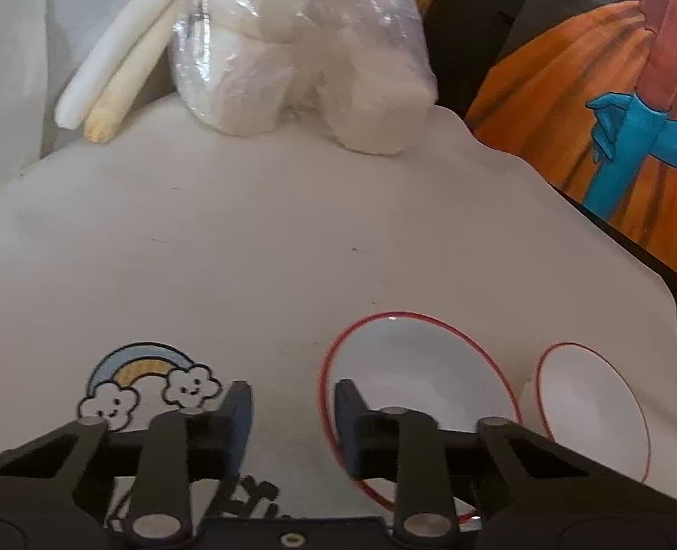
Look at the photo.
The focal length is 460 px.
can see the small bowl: yes
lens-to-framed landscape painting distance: not in this picture
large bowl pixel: x=598, y=412
